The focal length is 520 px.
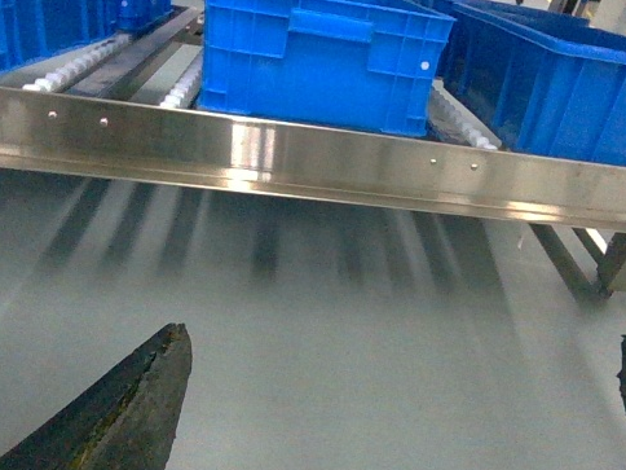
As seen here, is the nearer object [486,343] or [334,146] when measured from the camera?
[334,146]

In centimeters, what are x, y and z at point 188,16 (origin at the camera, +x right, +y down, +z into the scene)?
(-33.2, -58.5, 138.1)

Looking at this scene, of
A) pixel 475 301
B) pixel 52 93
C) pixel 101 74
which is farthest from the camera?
pixel 475 301

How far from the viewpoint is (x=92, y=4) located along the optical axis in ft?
3.087

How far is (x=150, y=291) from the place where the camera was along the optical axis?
0.891 m

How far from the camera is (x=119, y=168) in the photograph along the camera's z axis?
668 mm

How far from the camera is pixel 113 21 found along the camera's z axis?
1.063m

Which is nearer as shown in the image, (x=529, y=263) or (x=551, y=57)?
(x=551, y=57)

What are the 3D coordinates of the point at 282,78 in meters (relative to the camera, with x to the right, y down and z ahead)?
(-0.040, -0.208, 0.684)

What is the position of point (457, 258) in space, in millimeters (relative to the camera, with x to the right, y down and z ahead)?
(311, 50, 1104)

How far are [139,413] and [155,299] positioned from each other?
0.834 m

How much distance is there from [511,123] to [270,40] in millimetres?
388

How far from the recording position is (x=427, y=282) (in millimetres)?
1023

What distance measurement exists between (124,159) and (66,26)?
0.360 m

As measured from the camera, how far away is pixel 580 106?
0.684 meters

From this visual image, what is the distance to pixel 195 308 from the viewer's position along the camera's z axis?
2.876 feet

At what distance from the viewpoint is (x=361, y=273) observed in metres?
1.014

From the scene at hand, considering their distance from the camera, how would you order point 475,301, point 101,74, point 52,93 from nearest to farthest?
1. point 52,93
2. point 101,74
3. point 475,301

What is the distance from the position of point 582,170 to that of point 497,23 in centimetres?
27.8

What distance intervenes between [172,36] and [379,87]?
27.14 inches

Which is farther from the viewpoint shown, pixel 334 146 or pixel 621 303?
pixel 621 303

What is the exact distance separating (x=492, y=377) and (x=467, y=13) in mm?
657

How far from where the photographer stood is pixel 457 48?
1064 mm
